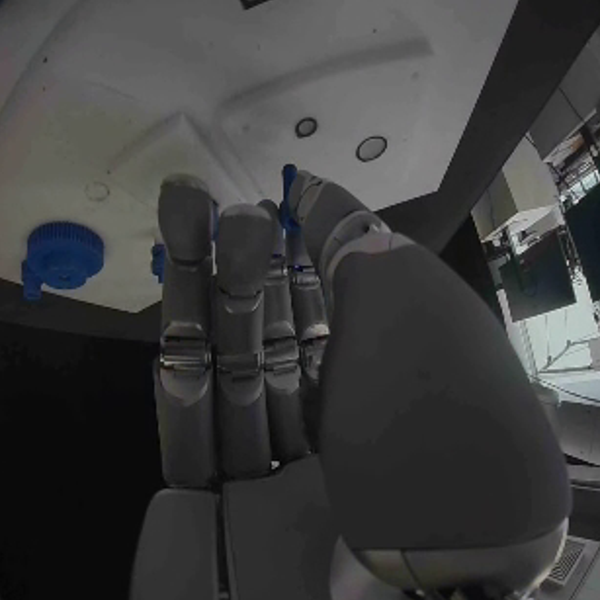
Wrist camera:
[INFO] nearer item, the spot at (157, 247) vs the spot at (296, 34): The spot at (296, 34)
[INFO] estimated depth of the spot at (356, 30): 9.1 cm
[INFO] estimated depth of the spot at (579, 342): 211.9 cm
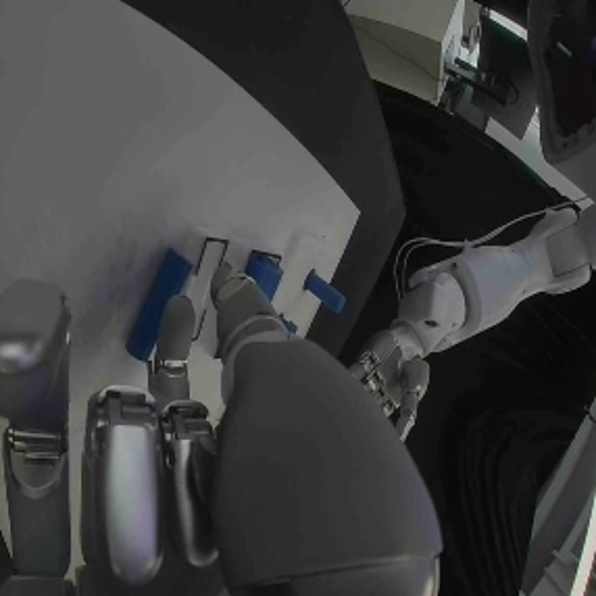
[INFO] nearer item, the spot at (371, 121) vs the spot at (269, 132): The spot at (269, 132)
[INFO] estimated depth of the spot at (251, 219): 20.5 cm
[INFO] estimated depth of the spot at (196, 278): 16.6 cm
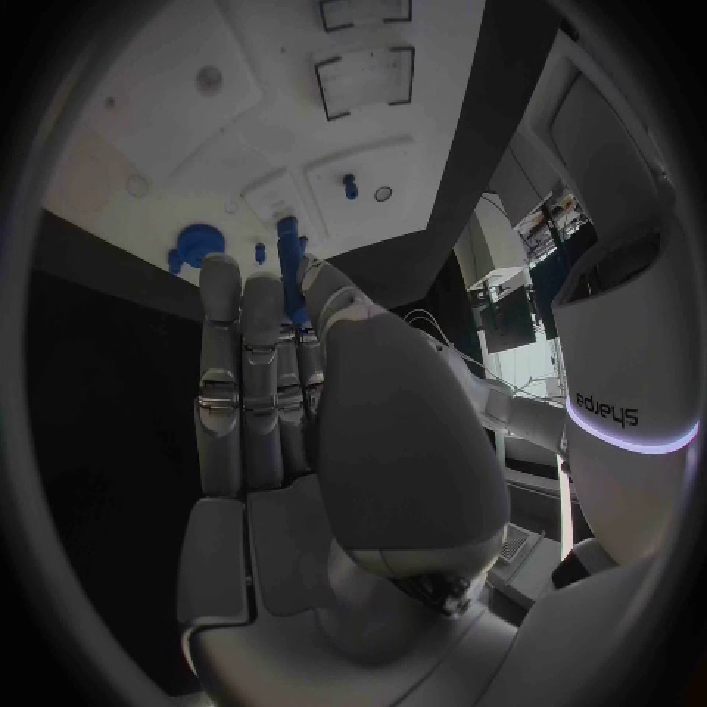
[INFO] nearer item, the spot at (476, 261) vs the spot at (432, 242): The spot at (432, 242)
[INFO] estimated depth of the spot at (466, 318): 132.7 cm
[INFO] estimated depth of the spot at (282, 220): 20.2 cm
